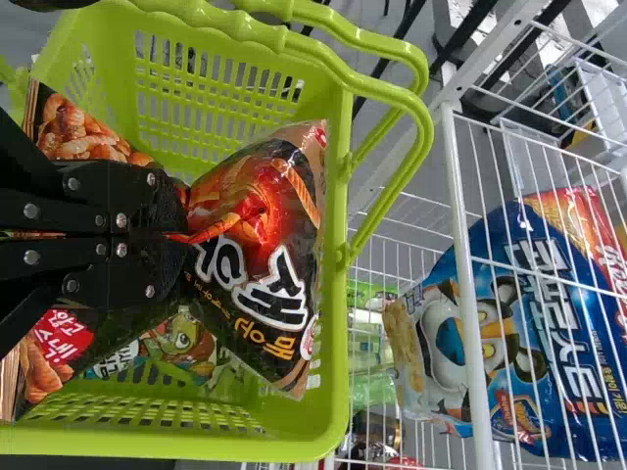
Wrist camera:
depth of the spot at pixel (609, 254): 399 millimetres
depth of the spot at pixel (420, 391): 483 millimetres
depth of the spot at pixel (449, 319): 469 millimetres
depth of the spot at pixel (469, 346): 274 millimetres
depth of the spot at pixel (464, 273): 303 millimetres
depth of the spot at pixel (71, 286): 111 millimetres
